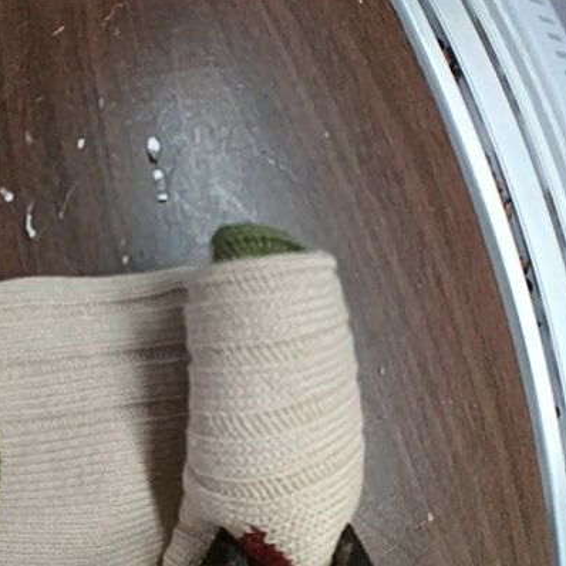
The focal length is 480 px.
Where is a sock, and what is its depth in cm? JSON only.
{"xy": [273, 474], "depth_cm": 7.4}
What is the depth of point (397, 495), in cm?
12.8
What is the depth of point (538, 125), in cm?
17.8
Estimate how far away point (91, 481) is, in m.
0.085
